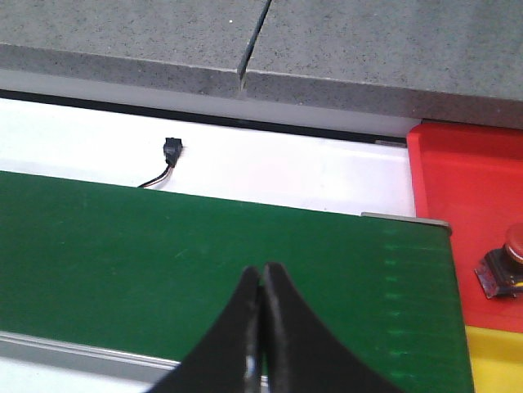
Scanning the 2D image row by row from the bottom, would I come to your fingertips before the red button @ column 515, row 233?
yes
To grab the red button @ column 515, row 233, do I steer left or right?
right
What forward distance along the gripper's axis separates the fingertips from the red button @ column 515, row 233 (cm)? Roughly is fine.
21 cm
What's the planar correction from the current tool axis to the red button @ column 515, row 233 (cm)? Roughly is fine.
21 cm right and 9 cm down
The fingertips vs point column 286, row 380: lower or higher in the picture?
higher
